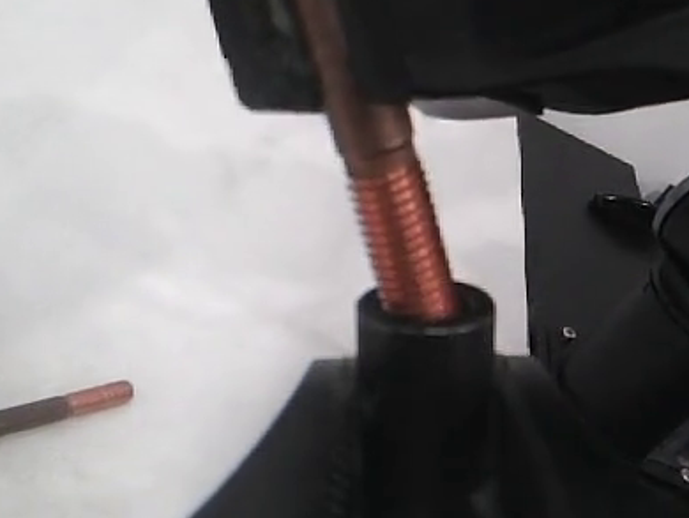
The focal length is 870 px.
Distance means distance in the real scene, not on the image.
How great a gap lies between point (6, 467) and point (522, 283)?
0.326 meters

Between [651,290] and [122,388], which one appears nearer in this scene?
[122,388]

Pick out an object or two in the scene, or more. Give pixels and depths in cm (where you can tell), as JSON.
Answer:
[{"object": "long copper-coloured threaded bolt", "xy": [320, 18]}, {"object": "short black cylindrical sleeve", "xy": [423, 389], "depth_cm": 10.3}]

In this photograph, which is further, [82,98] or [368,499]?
[82,98]

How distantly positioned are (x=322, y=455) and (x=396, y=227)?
2.8 centimetres

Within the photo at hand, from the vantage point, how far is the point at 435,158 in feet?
2.010

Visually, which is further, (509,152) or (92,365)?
(509,152)

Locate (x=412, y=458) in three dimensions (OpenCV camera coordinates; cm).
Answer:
(0.8, 2.3, 10.5)

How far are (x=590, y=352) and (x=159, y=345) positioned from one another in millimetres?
239

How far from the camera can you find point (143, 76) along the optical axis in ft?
1.718

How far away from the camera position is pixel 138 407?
374 millimetres

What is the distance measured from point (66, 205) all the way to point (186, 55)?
16.7 cm

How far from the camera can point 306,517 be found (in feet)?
0.268

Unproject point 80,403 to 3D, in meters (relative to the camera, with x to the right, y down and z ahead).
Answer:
(-0.102, 0.055, 0.357)

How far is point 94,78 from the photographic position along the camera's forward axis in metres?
0.503

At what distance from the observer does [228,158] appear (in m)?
0.507

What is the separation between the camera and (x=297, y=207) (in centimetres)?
50.3

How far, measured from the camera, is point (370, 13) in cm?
10.3
